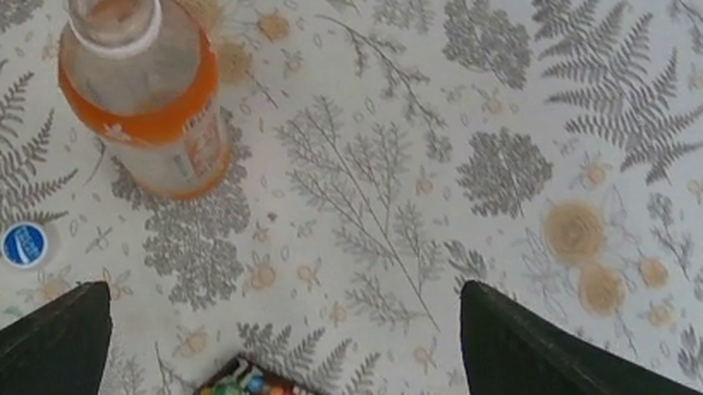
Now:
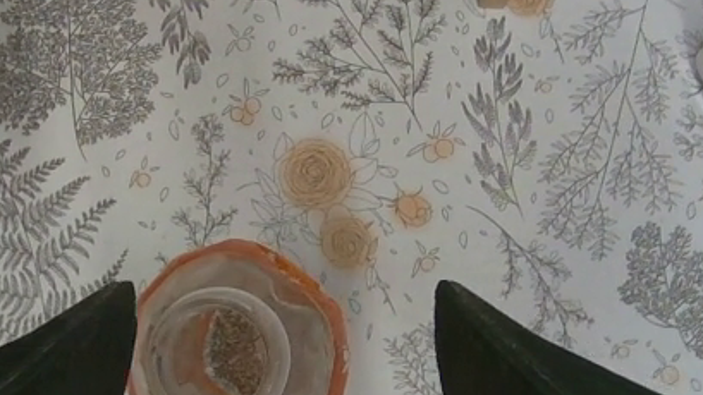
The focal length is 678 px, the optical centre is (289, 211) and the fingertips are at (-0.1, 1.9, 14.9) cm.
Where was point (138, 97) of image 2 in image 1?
out of view
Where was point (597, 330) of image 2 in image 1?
[433, 85]
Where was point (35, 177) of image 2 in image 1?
out of view
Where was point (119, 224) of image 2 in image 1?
[41, 90]
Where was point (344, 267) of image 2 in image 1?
[230, 82]
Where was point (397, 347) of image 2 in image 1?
[285, 132]
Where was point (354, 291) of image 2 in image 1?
[242, 98]
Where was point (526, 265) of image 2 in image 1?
[370, 49]
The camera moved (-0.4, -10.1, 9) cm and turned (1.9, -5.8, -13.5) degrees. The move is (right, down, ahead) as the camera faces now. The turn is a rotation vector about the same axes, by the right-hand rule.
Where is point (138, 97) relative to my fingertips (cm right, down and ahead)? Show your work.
Same point in image 1: out of view, so can't triangulate
Depth by eye ≈ 37.6 cm
Right of the camera = (x - centre x) * depth / focal length = (138 - 289) * 37.6 / 678 = -8.4 cm
Down from the camera = (y - centre y) * depth / focal length = (97 - 211) * 37.6 / 678 = -6.3 cm
Offset = (right, down, depth) - fingertips = (-8.4, -6.3, 37.6) - (-0.1, 1.9, 14.9) = (-8.3, -8.2, 22.7) cm
If I closed now, would that point be between the fingertips? no
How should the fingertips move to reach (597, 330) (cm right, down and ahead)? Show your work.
Same point in image 1: (433, 85)
Lens distortion: small
With the camera's turn undone = (433, 85) rotated by (-1.9, 5.8, 13.5) degrees = (529, 151)
Shift in y = 151 - 330 = -179 px
Pixels from centre = 151 - 211 = -60 px
Depth = (focal length * move down - pixels from centre * move ahead) / shift = (678 * (-10.1) - (-60) * 9) / (-179) = (-6847.8 - (-540)) / (-179) = -6307.8 / (-179) = 35.2 cm
Right of the camera ≈ 16.2 cm
Down from the camera ≈ 6.2 cm
Offset = (right, down, depth) - fingertips = (16.2, 6.2, 35.2) - (-0.1, 1.9, 14.9) = (16.3, 4.3, 20.3) cm
If I closed now, would that point be between the fingertips? no
